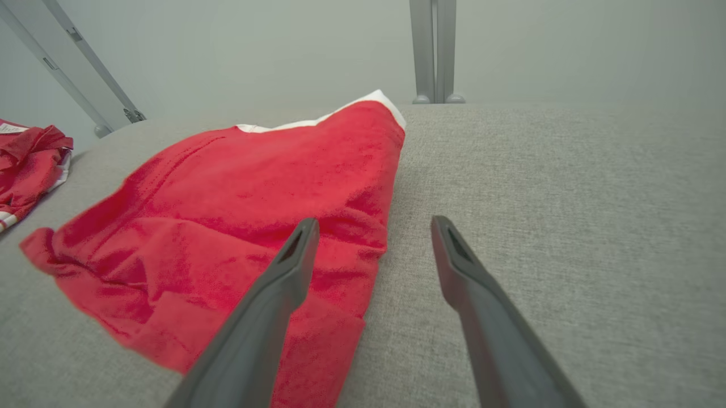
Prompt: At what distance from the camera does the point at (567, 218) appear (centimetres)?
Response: 16 centimetres

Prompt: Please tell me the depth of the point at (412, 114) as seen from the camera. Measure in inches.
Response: 11 inches

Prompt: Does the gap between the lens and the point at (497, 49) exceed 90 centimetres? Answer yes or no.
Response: no

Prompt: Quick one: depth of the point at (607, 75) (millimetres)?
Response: 446 millimetres

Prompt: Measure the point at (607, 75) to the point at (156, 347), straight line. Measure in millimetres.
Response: 644 millimetres

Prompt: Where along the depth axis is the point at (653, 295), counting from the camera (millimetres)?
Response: 121 millimetres

